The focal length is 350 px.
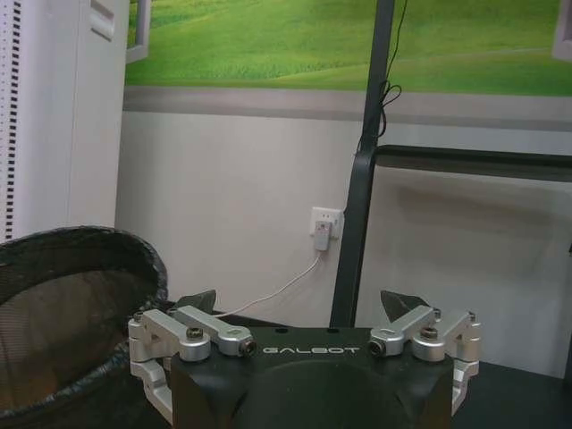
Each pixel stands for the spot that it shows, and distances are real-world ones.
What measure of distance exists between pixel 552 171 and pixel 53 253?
0.848 metres

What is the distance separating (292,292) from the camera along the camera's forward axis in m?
1.073

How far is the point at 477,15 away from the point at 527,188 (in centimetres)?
46.6

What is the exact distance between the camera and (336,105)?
39.62 inches

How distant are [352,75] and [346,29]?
0.130m

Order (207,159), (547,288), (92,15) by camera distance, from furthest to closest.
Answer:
(207,159)
(547,288)
(92,15)

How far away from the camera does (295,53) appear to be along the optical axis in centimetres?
102.8

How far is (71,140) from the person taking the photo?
0.796 meters

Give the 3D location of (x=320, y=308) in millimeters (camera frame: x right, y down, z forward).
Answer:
(116, 275, 1054)

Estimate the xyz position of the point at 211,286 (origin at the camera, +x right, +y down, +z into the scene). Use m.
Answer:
(-0.228, 0.224, 1.138)

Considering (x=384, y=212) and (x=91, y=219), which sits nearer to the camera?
(x=91, y=219)

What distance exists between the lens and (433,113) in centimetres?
94.1

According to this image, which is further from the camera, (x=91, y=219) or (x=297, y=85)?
(x=297, y=85)

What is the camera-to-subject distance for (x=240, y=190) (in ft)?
3.599

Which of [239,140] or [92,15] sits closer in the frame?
[92,15]

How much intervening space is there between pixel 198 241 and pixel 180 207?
5.08 inches

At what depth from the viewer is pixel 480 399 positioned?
734mm

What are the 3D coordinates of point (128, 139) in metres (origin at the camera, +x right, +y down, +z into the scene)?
(-0.523, -0.265, 1.189)

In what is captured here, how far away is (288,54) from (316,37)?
0.094 metres

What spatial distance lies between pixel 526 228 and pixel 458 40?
1.719 feet

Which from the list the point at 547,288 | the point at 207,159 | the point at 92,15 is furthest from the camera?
the point at 207,159

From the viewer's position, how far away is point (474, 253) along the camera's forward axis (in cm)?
93.7

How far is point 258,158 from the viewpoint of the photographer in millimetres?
1075
